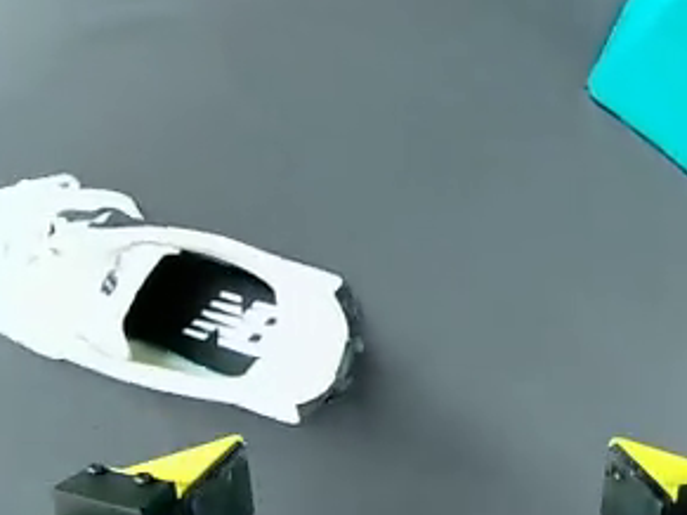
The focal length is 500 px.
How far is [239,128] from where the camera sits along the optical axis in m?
0.32

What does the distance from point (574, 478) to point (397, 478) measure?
119mm

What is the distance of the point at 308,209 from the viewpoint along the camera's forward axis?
31.1 centimetres

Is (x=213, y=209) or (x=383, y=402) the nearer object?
(x=383, y=402)

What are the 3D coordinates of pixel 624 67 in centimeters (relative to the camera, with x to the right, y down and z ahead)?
(18.2, -13.0, 27.5)

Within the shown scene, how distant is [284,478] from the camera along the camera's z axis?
282 millimetres

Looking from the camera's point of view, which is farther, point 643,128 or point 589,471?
point 643,128

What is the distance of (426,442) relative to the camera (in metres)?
0.28

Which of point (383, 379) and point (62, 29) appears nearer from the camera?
point (383, 379)

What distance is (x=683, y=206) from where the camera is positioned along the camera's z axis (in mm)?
311

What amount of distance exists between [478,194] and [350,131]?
3.68 inches

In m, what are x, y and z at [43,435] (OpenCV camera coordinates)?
(-0.216, 0.120, 0.286)

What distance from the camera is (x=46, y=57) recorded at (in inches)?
13.22

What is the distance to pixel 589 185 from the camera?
31.3cm

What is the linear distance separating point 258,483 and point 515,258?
21.7 centimetres

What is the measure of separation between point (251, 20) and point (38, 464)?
0.35m

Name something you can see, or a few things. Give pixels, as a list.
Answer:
- sneaker (147,305)

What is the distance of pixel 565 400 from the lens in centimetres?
28.8
